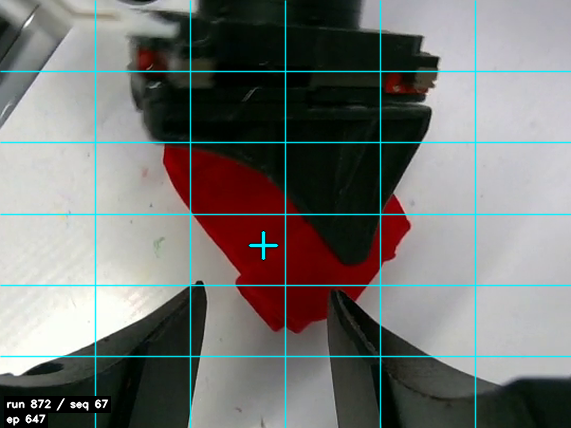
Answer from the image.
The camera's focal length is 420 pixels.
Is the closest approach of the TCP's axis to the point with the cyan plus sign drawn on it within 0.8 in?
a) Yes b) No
b) No
